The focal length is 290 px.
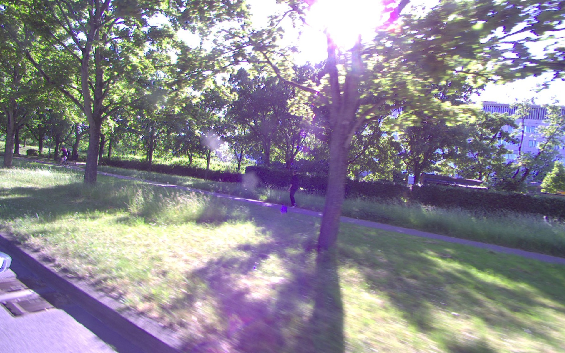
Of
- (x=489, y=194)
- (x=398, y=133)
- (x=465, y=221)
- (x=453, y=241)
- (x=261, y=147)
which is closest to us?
(x=398, y=133)

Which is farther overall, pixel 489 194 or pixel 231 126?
pixel 231 126

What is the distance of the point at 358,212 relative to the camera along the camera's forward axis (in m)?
14.0

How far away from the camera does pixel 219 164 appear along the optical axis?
137ft

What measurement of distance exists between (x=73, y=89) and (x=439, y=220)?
16052 millimetres

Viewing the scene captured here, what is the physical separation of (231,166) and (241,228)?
35.3 meters

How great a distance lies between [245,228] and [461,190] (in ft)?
63.4

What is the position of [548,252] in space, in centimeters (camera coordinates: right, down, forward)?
(917, 226, 1005)

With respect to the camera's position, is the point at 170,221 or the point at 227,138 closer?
the point at 170,221

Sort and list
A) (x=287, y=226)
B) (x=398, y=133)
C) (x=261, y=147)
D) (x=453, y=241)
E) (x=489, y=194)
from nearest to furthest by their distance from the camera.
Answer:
1. (x=398, y=133)
2. (x=287, y=226)
3. (x=453, y=241)
4. (x=489, y=194)
5. (x=261, y=147)

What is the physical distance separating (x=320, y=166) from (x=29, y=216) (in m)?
51.3

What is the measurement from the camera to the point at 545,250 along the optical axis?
10156mm

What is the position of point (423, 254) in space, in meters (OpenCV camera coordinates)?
(3.50, 1.67, 7.25)

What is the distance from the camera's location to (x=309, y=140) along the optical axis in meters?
41.7

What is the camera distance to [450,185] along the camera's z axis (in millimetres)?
25442

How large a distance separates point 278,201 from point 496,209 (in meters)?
15.7

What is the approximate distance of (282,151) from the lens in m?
40.8

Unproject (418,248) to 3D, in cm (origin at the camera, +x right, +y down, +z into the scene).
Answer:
(359, 164, 778)

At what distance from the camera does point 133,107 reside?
10229 millimetres

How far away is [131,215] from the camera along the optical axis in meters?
7.25

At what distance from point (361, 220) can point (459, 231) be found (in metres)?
3.91

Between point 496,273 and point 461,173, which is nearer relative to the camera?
point 496,273

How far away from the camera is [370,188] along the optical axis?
74.2 ft
